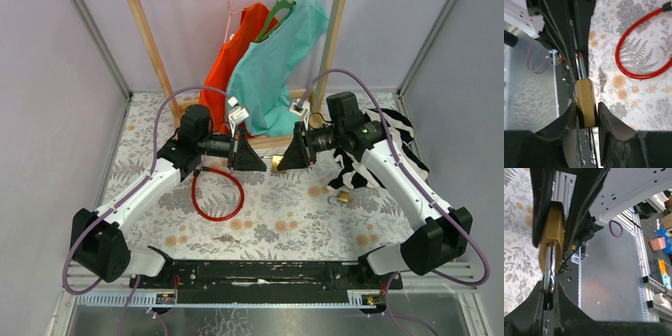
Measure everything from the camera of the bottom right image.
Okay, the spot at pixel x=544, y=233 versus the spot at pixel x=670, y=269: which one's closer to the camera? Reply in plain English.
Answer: The spot at pixel x=544, y=233, I think.
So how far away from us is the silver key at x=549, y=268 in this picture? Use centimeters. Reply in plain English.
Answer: It's 12.2cm away.
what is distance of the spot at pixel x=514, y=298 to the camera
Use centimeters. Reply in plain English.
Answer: That's 40.2cm.
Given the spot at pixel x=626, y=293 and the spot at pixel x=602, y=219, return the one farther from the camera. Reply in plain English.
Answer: It would be the spot at pixel x=626, y=293.
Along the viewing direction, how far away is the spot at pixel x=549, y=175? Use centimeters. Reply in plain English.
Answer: 13.6cm, roughly.
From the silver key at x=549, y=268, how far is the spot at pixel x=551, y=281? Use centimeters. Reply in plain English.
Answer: I'd say 0.9cm.
